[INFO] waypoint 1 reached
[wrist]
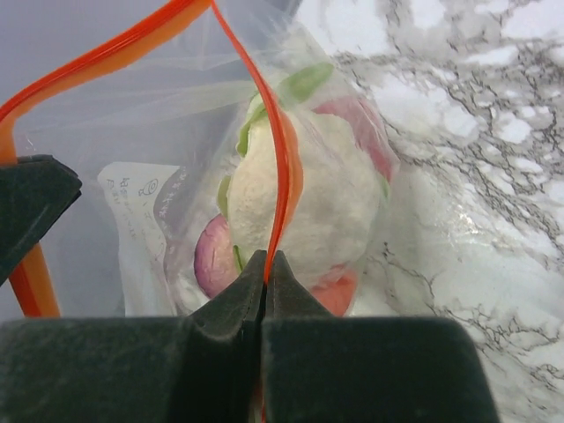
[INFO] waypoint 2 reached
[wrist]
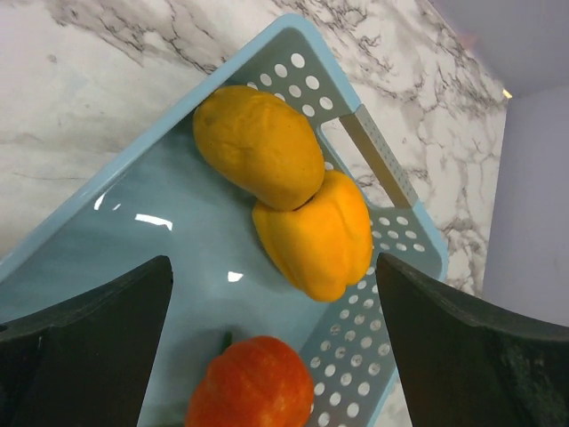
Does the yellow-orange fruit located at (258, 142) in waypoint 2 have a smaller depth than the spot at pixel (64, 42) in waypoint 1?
yes
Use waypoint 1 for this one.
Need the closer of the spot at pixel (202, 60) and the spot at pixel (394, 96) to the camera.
spot at pixel (394, 96)
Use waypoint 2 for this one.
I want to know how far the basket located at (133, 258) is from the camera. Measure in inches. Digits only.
8.2
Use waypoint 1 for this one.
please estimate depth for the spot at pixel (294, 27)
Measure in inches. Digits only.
17.1
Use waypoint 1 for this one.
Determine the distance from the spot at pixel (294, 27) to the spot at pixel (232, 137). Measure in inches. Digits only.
6.3
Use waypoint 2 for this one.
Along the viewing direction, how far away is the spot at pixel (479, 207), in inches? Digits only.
18.6
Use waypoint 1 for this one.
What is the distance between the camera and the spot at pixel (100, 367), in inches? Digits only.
1.2
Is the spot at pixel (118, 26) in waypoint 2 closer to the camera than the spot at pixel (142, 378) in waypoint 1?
no
